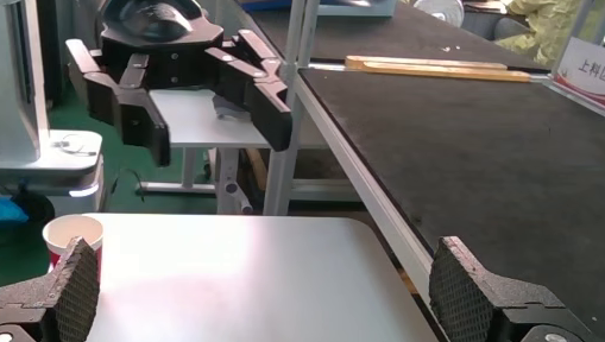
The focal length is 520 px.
the white side table at (245,323) distance from point (265,10) - 1302 mm
estimated depth of the white side table at (245,323) - 746 mm
lens-to-point (265,10) distance - 1800 mm
point (483,67) depth from viewpoint - 1298 mm
